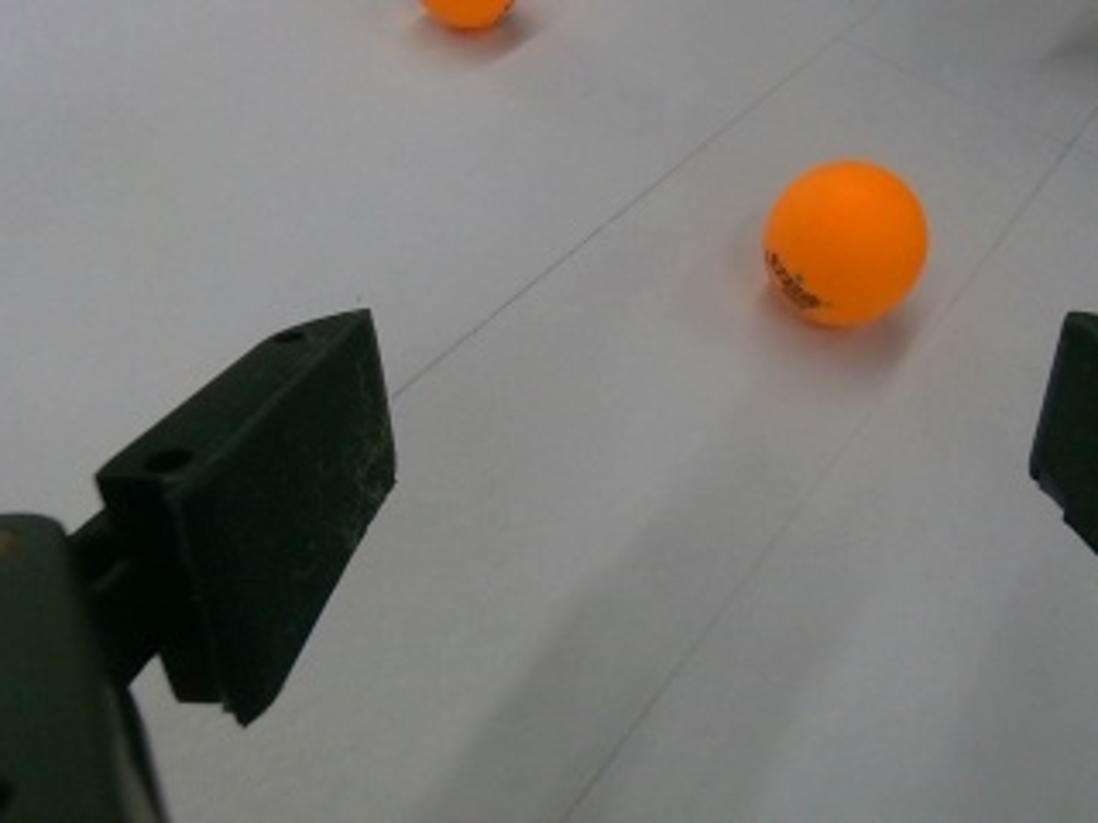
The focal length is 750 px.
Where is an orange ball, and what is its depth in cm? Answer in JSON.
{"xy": [845, 238], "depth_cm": 16.9}
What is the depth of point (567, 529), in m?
0.159
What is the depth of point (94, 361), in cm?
17.5
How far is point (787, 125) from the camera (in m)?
0.245
